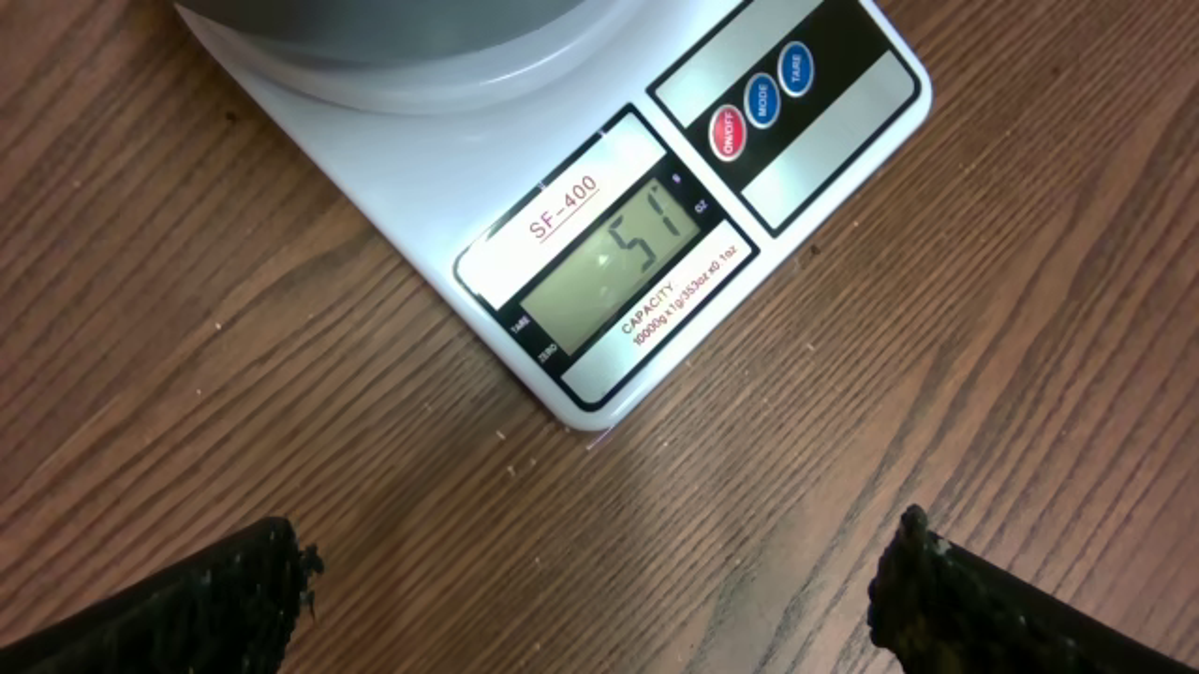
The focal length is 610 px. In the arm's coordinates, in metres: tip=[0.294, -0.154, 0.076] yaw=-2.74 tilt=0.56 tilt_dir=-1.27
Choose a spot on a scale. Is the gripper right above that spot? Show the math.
Scale: pixel (596, 186)
Where the gripper would land: (581, 481)
Error right in the image ≈ 0.003 m
Error up in the image ≈ 0.081 m
Image right, in the arm's axes = (cos(yaw), sin(yaw)) = (cos(-2.74), sin(-2.74)) = (-0.920, -0.391)
Image up, in the arm's axes = (-sin(yaw), cos(yaw)) = (0.391, -0.920)
Move = error right × image right + error up × image up = 0.003 × (-0.920, -0.391) + 0.081 × (0.391, -0.920) = (0.029, -0.076) m
Target = tip + move = (0.294, -0.154) + (0.029, -0.076) = (0.323, -0.230) m
Length of the move = √(0.029² + (-0.076)²) = 0.081 m
Lined up (within 0.02 m)? 0.081 ≥ 0.02, so no
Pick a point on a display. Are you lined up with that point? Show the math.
Display: pixel (639, 240)
Where the gripper would land: (581, 481)
Error right in the image ≈ 0.015 m
Error up in the image ≈ 0.068 m
Image right, in the arm's axes = (cos(yaw), sin(yaw)) = (cos(-2.74), sin(-2.74)) = (-0.920, -0.391)
Image up, in the arm's axes = (-sin(yaw), cos(yaw)) = (0.391, -0.920)
Move = error right × image right + error up × image up = 0.015 × (-0.920, -0.391) + 0.068 × (0.391, -0.920) = (0.013, -0.068) m
Target = tip + move = (0.294, -0.154) + (0.013, -0.068) = (0.307, -0.222) m
Length of the move = √(0.013² + (-0.068)²) = 0.069 m
Lined up (within 0.02 m)? 0.069 ≥ 0.02, so no
